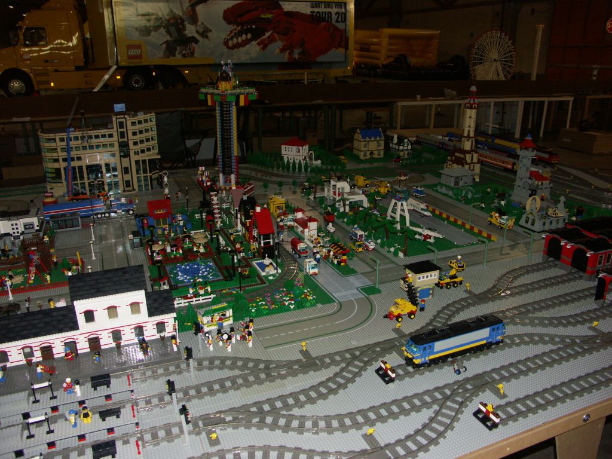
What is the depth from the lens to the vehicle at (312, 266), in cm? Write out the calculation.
Edge pixels: (311, 258), (311, 275)
Physical size across the line of sight ≈ 7.1 cm
Size in pixels = 275 − 258 = 17 px
Focal length ≈ 500 px
Distance = focal length × physical size ÷ size in pixels = 500 × 7.1 ÷ 17 = 208.8 cm
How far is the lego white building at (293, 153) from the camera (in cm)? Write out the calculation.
Edge pixels: (280, 151), (309, 151)
Physical size across the line of sight ≈ 21.4 cm
Size in pixels = 309 − 280 = 29 px
Distance = focal length × physical size ÷ size in pixels = 500 × 21.4 ÷ 29 = 369.0 cm
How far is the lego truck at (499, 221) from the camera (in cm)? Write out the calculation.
Edge pixels: (487, 217), (514, 224)
Physical size across the line of sight ≈ 13.8 cm
Size in pixels = √((514 − 487)² + (224 − 217)²) = 28 px
Distance = focal length × physical size ÷ size in pixels = 500 × 13.8 ÷ 28 = 246.4 cm
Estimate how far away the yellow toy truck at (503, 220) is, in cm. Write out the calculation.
Edge pixels: (487, 217), (514, 224)
Physical size across the line of sight ≈ 13.8 cm
Size in pixels = √((514 − 487)² + (224 − 217)²) = 28 px
Distance = focal length × physical size ÷ size in pixels = 500 × 13.8 ÷ 28 = 246.4 cm
